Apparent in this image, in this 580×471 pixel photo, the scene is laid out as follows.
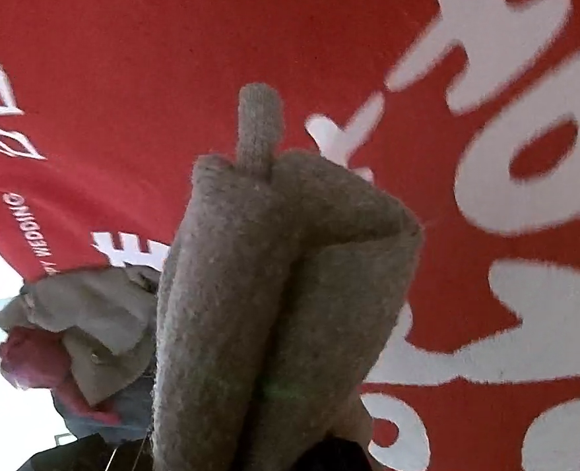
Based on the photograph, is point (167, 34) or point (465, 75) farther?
point (167, 34)

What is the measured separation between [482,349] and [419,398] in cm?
6.8

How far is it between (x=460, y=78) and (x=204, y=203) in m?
0.20

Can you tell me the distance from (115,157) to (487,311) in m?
0.40

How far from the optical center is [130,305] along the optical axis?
84.6cm

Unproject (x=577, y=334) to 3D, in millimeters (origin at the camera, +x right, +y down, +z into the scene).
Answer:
(129, 36, 142)

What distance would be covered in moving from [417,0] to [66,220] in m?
0.64

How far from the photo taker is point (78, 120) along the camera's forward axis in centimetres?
36.4

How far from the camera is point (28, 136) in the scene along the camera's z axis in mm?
386

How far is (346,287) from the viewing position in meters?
0.08

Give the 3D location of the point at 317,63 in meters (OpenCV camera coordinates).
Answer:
(0.025, -0.138, 0.304)

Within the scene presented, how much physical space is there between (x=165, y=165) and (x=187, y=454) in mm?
409

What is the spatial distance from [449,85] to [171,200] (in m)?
0.40

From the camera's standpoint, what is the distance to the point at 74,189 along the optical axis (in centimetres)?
53.2

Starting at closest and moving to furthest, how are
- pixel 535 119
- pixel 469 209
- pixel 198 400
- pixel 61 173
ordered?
pixel 198 400, pixel 535 119, pixel 469 209, pixel 61 173

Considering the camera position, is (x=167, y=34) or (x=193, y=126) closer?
(x=167, y=34)

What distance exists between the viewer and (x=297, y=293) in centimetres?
8.3

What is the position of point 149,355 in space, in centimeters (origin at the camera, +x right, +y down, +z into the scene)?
(-33.7, 28.4, 90.3)

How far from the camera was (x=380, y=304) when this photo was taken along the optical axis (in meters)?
0.09

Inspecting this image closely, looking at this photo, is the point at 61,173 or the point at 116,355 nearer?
the point at 61,173

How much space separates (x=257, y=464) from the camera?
0.275ft

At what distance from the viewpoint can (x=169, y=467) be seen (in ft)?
0.25

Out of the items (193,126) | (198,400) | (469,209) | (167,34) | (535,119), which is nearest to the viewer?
(198,400)
